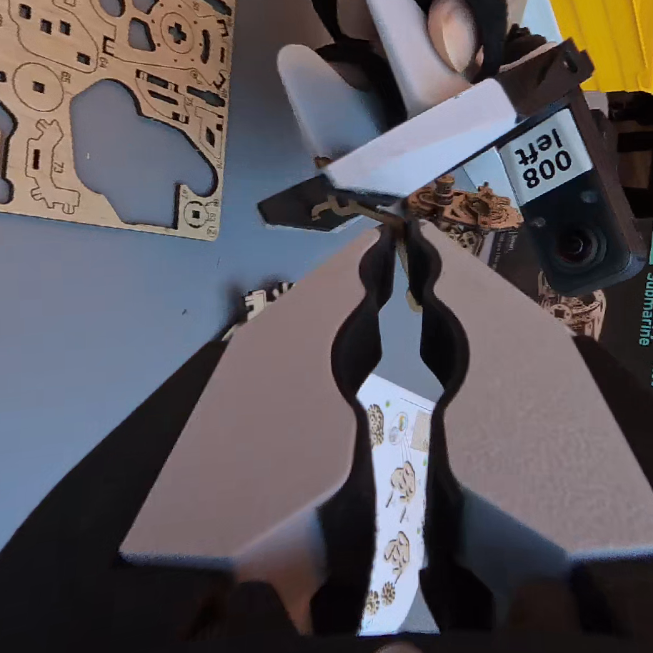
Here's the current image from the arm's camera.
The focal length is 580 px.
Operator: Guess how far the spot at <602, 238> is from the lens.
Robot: 9.1 inches or so.
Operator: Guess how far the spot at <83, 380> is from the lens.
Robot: 8.7 inches or so.
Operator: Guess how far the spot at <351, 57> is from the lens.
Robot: 8.0 inches or so.
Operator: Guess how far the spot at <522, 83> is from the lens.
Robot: 6.2 inches or so.
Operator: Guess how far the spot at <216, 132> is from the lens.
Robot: 9.8 inches or so.
